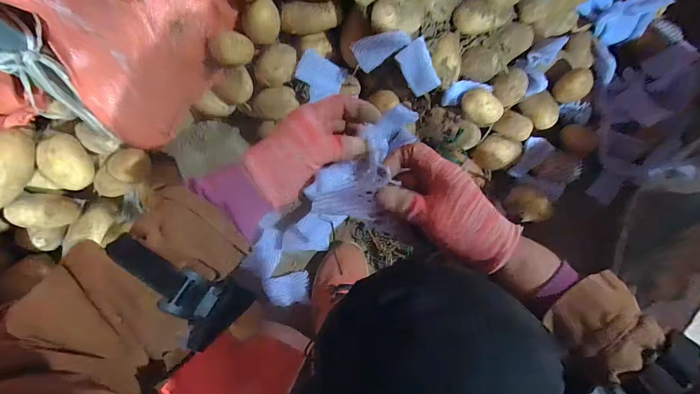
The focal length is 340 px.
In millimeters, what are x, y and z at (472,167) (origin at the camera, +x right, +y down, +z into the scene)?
(237, -56, 649)

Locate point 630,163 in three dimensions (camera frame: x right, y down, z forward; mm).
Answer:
(568, -69, 683)

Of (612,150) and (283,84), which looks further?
(612,150)

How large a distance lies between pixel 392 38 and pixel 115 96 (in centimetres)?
43.3

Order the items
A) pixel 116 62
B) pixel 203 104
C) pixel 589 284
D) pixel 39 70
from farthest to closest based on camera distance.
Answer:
pixel 203 104 > pixel 116 62 > pixel 39 70 > pixel 589 284

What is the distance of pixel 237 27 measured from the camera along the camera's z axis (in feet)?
1.730

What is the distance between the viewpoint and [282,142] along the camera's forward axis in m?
0.302

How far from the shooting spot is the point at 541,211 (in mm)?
650

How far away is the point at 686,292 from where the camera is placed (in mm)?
588

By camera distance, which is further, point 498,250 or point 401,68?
point 401,68

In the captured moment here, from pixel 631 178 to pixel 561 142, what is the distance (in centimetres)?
15.6

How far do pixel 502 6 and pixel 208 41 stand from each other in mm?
485

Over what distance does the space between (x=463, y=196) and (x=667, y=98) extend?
2.301 ft

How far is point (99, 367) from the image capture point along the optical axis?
221mm

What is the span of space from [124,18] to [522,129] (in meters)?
0.670

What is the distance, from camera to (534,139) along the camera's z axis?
2.158 ft

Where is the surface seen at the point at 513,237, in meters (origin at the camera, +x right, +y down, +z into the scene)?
(0.135, 0.033, 0.279)

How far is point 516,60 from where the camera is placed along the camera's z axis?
638mm

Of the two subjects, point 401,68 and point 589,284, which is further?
point 401,68

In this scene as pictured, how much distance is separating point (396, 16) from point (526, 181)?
399 mm

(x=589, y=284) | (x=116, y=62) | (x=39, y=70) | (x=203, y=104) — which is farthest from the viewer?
(x=203, y=104)

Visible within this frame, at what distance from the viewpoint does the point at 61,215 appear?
556 mm

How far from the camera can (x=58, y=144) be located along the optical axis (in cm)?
52.2
